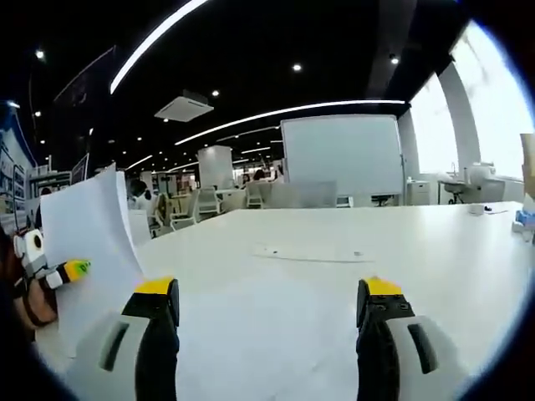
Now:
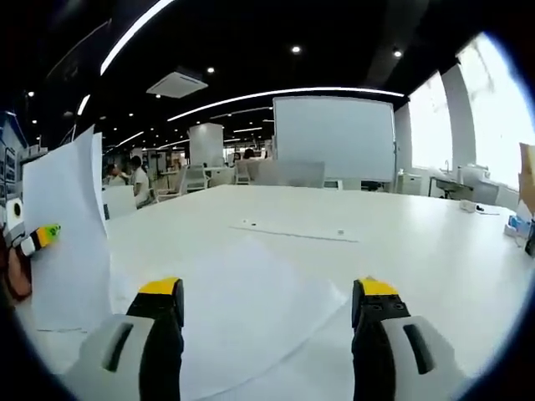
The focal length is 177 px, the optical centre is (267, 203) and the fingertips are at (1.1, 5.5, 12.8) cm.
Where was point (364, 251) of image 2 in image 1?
[379, 269]
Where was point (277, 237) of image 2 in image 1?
[295, 263]
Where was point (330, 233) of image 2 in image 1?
[347, 255]
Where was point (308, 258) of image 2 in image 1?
[328, 282]
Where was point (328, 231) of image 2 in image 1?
[345, 253]
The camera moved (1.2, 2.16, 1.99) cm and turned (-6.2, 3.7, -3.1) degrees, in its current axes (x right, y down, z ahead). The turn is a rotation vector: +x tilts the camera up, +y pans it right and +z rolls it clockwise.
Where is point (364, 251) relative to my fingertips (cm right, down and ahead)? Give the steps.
In image 1: (379, 269)
Lens distortion: too large to triangulate
Depth by eye ≈ 27.3 cm
Right of the camera ≈ 17.2 cm
Down from the camera ≈ 8.5 cm
Offset = (right, down, depth) - fingertips = (17.2, 8.5, 27.3) - (1.1, 5.5, 12.8) = (16.1, 3.0, 14.5) cm
Between the fingers? no
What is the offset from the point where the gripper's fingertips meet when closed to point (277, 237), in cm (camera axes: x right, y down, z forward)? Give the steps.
In image 1: (295, 263)
Lens distortion: small
Corrected for the turn = (295, 263) rotated by (6.2, -3.7, 3.1) degrees = (280, 243)
Shift in y = 243 - 237 = 6 px, too small to triangulate
Depth by eye ≈ 35.3 cm
Right of the camera ≈ 2.1 cm
Down from the camera ≈ 6.9 cm
Offset = (right, down, depth) - fingertips = (2.1, 6.9, 35.3) - (1.1, 5.5, 12.8) = (1.0, 1.4, 22.5) cm
Between the fingers? no
